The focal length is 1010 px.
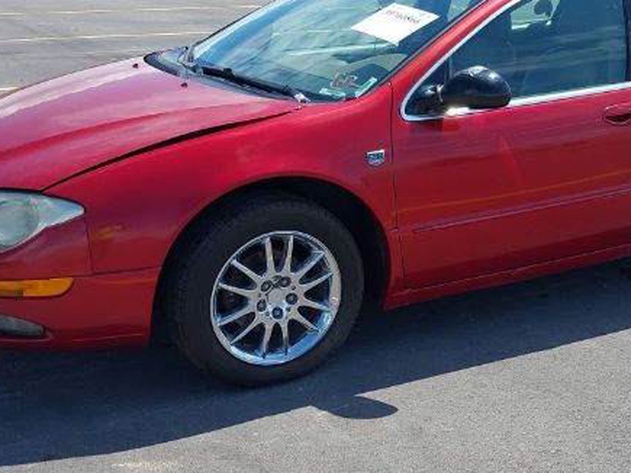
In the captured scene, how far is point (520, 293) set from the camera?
487 cm

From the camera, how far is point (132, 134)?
3.72 metres

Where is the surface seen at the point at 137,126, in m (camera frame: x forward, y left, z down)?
(3.78, 0.65, -0.40)

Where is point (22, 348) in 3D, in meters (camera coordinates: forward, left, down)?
(3.68, 1.03, 0.40)

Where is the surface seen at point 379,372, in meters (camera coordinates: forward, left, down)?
(4.04, -0.26, 0.55)

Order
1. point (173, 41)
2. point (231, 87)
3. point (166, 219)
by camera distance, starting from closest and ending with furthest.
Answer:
point (166, 219)
point (231, 87)
point (173, 41)

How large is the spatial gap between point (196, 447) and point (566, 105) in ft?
6.79

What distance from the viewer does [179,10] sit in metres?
18.7

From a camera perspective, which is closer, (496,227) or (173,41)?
(496,227)

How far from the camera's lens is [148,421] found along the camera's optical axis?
369 centimetres

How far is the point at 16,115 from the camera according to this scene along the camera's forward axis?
4163 mm

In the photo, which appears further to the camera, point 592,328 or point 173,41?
point 173,41

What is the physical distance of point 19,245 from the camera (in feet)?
11.5

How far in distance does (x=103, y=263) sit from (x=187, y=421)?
65 cm

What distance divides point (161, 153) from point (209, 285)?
498 millimetres

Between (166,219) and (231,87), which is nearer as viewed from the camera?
(166,219)

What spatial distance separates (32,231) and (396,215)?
4.40 ft

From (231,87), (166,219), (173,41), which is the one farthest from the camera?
(173,41)

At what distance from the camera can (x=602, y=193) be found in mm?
4348

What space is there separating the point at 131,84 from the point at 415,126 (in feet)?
4.16

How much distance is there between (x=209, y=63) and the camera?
4.65 metres

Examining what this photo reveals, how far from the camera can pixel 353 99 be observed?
3919 millimetres

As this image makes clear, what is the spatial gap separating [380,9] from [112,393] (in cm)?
203
